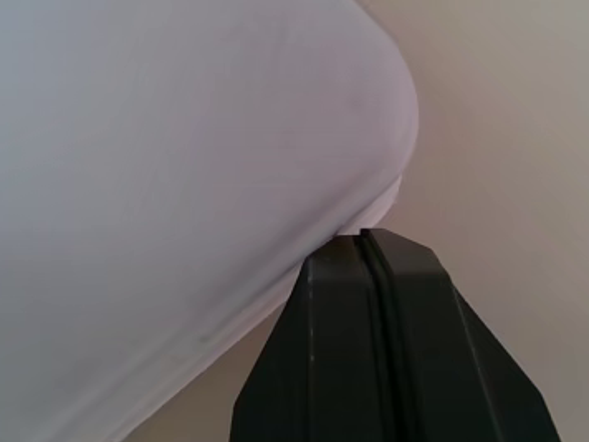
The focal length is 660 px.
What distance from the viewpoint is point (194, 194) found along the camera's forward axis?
8.7 cm

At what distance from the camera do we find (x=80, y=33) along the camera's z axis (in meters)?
0.094

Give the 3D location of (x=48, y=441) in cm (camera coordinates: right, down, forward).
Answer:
(-2.9, 2.6, 7.8)

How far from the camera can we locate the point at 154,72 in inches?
3.66

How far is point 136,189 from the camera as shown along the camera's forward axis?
0.287ft

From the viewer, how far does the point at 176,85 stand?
0.092 meters

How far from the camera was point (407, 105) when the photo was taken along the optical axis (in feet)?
0.315

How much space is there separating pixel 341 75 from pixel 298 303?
3.7 centimetres

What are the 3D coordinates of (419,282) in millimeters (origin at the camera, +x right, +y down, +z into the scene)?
(14, 7, 72)

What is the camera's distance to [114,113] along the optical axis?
91mm

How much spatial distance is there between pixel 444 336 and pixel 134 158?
0.157ft

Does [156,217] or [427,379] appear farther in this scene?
[156,217]

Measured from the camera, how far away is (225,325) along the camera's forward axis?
0.282 ft

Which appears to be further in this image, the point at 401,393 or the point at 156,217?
the point at 156,217

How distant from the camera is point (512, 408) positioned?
0.205 ft

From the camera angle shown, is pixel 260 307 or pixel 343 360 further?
pixel 260 307

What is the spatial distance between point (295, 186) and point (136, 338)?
2.8 cm

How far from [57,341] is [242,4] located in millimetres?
54

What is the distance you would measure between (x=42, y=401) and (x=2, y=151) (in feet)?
0.111

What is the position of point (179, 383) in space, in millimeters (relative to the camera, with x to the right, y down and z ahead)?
(-15, 21, 86)

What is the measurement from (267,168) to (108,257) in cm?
2.4
